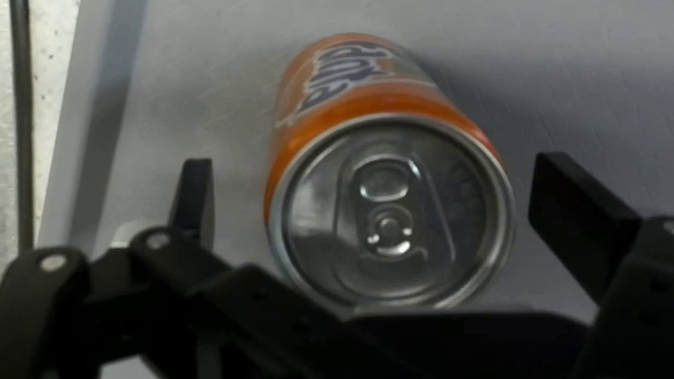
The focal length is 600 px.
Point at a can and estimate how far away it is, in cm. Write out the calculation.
Pixel: (391, 213)
Endpoints: (270, 170), (503, 170)
Size in pixels = 503 - 270 = 233 px
Physical size ≈ 5.5 cm
Distance from the camera = focal length × physical size / size in pixels = 600 × 5.5 / 233 = 14.2 cm
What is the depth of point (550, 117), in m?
0.23
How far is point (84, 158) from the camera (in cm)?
22.2
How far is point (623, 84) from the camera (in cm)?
22.2
